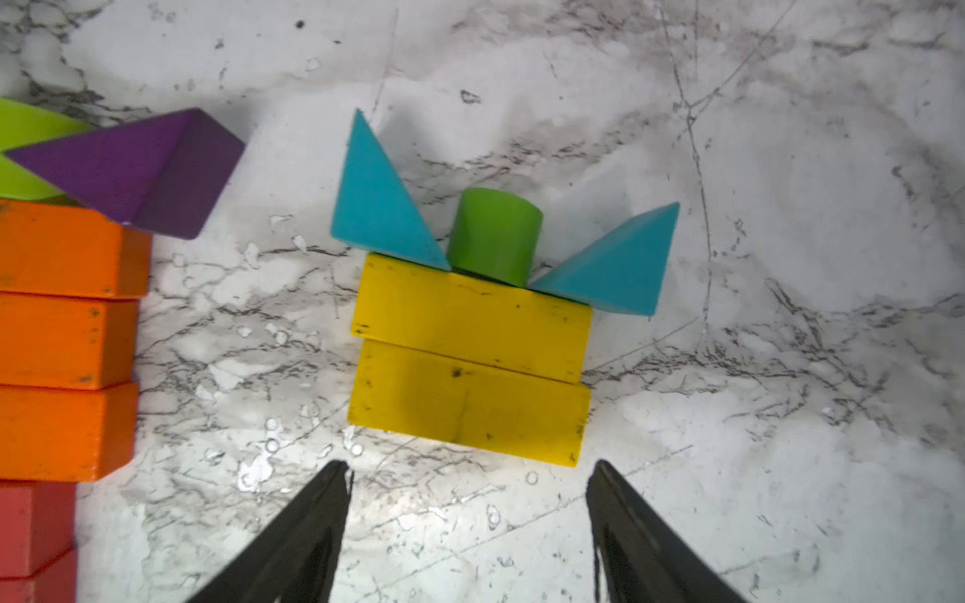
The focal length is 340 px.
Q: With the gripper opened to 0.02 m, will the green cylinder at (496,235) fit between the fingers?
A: no
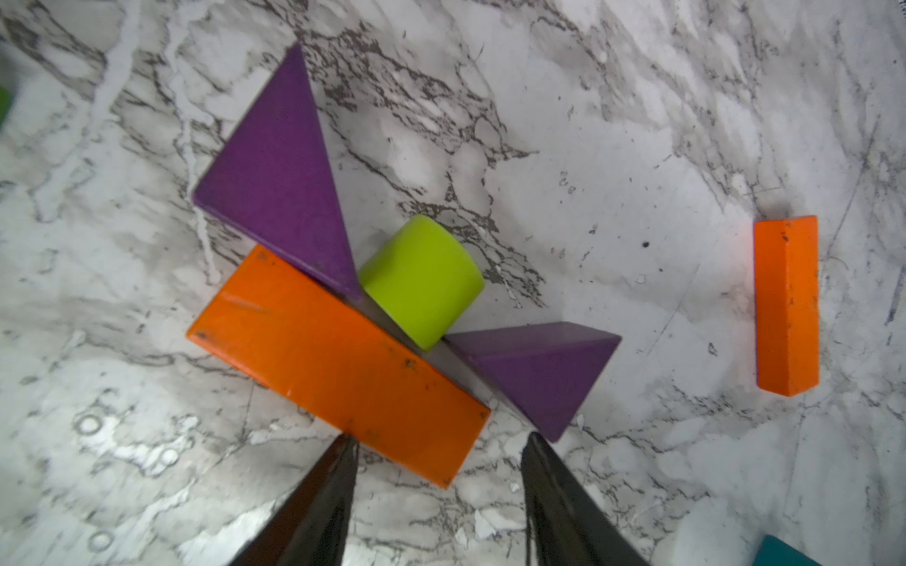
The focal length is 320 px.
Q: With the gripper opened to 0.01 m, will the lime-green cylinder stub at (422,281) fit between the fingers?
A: no
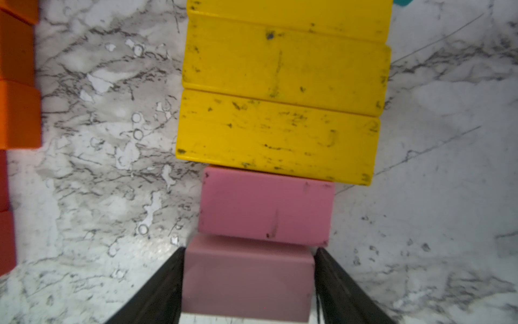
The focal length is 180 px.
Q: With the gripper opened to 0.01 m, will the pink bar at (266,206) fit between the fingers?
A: no
